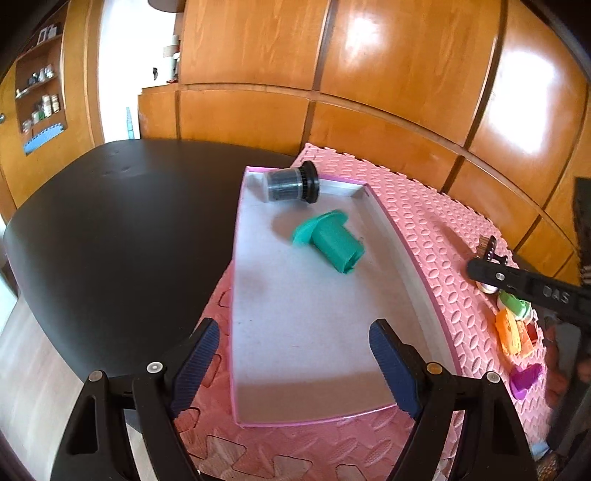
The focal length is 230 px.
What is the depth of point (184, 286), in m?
0.216
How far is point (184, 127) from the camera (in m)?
0.525
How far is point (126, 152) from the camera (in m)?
0.462
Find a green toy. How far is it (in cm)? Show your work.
Pixel: (325, 231)
Edge pixels: (306, 220), (362, 255)
Span in pixels = sqrt((362 - 306)**2 + (255 - 220)**2) = 66 px
Physical span ~ 6.4 cm
Depth = focal length * physical span / span in pixels = 230 * 6.4 / 66 = 22.3 cm
